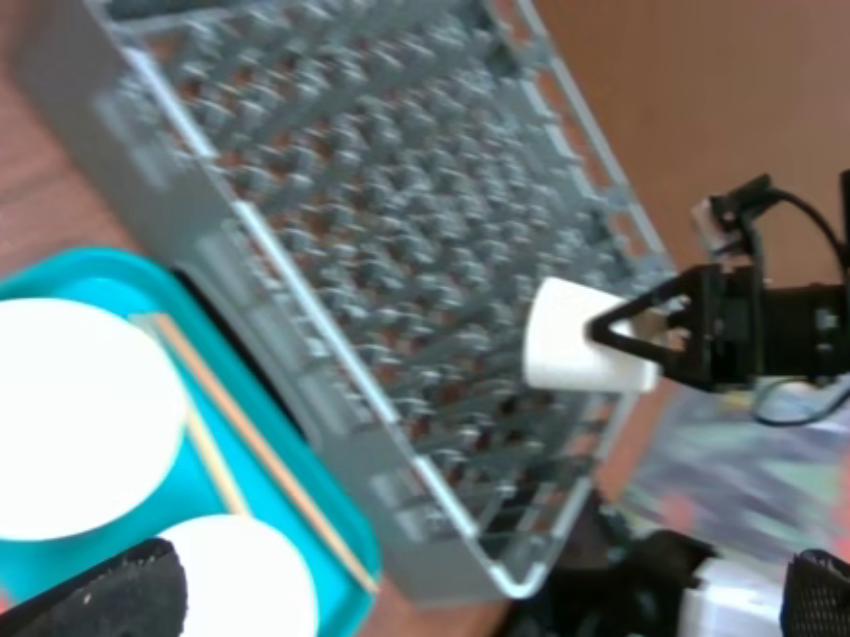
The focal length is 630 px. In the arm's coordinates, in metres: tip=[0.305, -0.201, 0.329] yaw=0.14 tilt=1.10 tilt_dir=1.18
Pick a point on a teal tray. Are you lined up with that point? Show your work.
Teal tray: at (107, 279)
Going straight down, the gripper lands at: (11, 607)
Error right in the picture: about -0.001 m
Error up in the picture: about 0.190 m
Picture right, in the arm's axes = (cos(yaw), sin(yaw)) = (cos(0.14), sin(0.14)) = (0.990, 0.140)
Picture up, in the arm's axes = (-sin(yaw), cos(yaw)) = (-0.140, 0.990)
Move = error right * picture right + error up * picture up = -0.001 * (0.990, 0.140) + 0.190 * (-0.140, 0.990) = (-0.028, 0.188) m
New position = tip + move = (0.305, -0.201) + (-0.028, 0.188) = (0.277, -0.013) m
Length of the move = sqrt((-0.028)^2 + 0.188^2) = 0.190 m
Lined up (within 0.02 m)? 0.190 >= 0.02, so no
